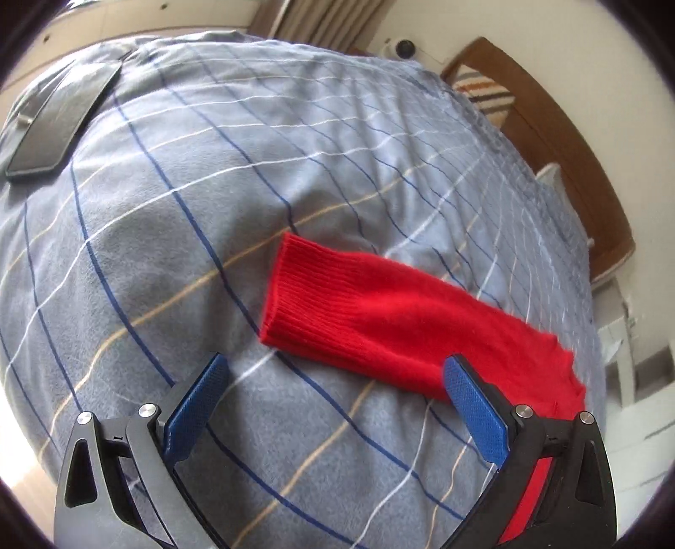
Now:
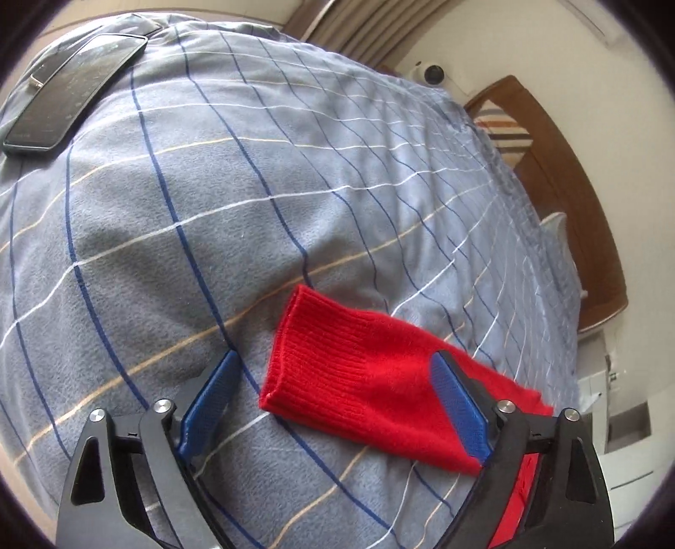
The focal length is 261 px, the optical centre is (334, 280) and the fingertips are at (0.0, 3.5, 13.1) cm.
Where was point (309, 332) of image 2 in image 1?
[300, 274]
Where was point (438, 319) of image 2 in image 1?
[430, 260]
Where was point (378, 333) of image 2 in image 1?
[369, 272]
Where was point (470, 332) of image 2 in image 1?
[468, 275]
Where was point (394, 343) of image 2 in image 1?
[386, 282]
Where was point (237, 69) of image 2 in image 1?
[208, 73]
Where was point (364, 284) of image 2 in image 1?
[348, 230]
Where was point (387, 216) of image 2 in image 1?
[365, 175]
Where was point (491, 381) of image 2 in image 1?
[498, 320]
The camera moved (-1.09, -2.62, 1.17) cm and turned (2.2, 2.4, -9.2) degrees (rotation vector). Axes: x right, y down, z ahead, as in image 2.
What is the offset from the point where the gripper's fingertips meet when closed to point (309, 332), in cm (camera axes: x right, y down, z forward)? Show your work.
In image 1: (300, 274)
Lens distortion: small
Without the rotation = (300, 274) rotated by (-2.2, -2.4, 9.2) degrees = (289, 278)
Disparity in y = 278 − 332 = -54 px
Pixels from centre = 278 − 280 = -2 px
Depth = (focal length × move down − pixels from centre × move ahead) ÷ disparity = (261 × (-2.62) − (-2) × 1.17) ÷ (-54) = (-683.82 − (-2.34)) ÷ (-54) = -681.48 ÷ (-54) = 12.6 cm
Right of the camera = (x − centre x) × depth ÷ focal length = (309 − 334) × 12.6 ÷ 261 = -1.2 cm
Down from the camera = (y − centre y) × depth ÷ focal length = (332 − 280) × 12.6 ÷ 261 = 2.5 cm
Offset = (right, down, depth) − fingertips = (-1.2, 2.5, 12.6) − (0.0, 3.5, 13.1) = (-1.2, -1.0, -0.5) cm
Between the fingers? yes
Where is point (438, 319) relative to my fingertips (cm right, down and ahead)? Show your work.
In image 1: (430, 260)
Lens distortion: small
Without the rotation = (430, 260) rotated by (-2.2, -2.4, 9.2) degrees = (419, 285)
Disparity in y = 285 − 319 = -34 px
Pixels from centre = 285 − 280 = 5 px
Depth = (focal length × move down − pixels from centre × move ahead) ÷ disparity = (261 × (-2.62) − 5 × 1.17) ÷ (-34) = (-683.82 − 5.85) ÷ (-34) = -689.67 ÷ (-34) = 20.3 cm
Right of the camera ≈ 8.6 cm
Down from the camera ≈ 3.3 cm
Offset = (right, down, depth) − fingertips = (8.6, 3.3, 20.3) − (0.0, 3.5, 13.1) = (8.6, -0.2, 7.2) cm
Between the fingers? no
